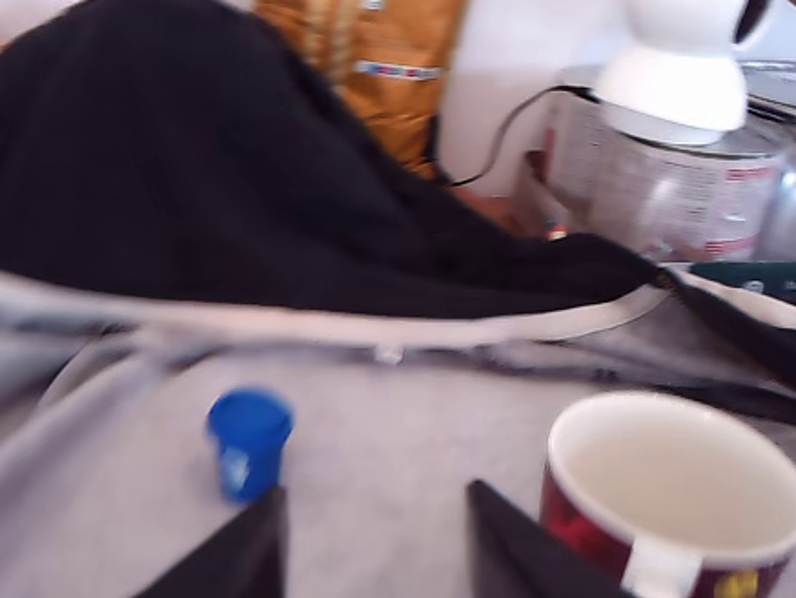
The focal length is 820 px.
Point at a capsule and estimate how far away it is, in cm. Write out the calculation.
Location: (250, 438)
Edge pixels: (231, 500), (258, 390)
Size in pixels = √((258 - 231)² + (500 - 390)²) = 113 px
Actual size ≈ 5.0 cm
Distance from the camera = focal length × actual size / size in pixels = 820 × 5.0 / 113 = 36.3 cm
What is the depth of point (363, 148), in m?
0.53
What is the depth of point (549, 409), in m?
0.43
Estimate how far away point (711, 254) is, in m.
0.52
